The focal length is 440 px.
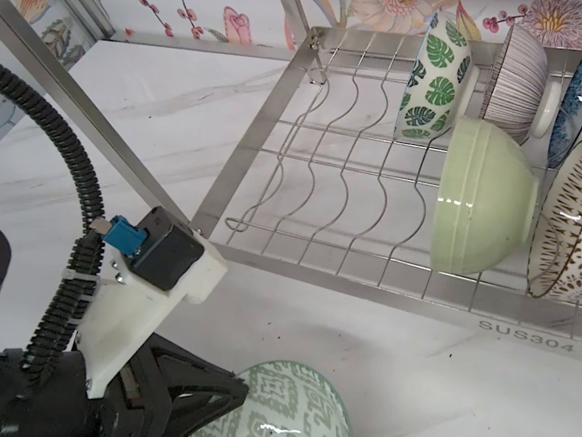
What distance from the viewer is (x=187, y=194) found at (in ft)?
1.804

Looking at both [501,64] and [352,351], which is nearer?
[501,64]

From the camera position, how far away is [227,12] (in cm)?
69.4

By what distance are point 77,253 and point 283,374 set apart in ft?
0.567

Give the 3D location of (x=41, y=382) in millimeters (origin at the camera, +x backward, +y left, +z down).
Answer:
(-251, 117, 76)

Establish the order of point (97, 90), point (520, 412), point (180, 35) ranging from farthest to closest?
point (180, 35)
point (97, 90)
point (520, 412)

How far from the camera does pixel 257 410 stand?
0.349 metres

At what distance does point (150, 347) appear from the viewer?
0.302 meters

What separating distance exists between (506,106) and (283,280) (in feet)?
0.836

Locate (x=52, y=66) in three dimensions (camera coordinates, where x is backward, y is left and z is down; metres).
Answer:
(-0.307, 0.136, -0.085)

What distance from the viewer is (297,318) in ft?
1.360

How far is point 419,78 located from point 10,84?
26.6 centimetres

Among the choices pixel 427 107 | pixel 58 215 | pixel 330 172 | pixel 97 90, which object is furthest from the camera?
pixel 97 90

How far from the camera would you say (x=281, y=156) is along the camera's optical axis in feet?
1.747

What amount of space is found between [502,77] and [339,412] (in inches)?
10.50

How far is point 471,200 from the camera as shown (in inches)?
10.47

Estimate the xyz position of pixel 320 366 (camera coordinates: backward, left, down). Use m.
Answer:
(-0.381, -0.028, 0.119)

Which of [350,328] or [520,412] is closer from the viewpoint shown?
[520,412]

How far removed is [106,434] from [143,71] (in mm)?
574

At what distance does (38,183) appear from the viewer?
25.48 inches

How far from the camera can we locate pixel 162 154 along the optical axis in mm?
603

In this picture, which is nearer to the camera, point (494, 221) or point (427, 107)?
point (494, 221)

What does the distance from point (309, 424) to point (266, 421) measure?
35 mm
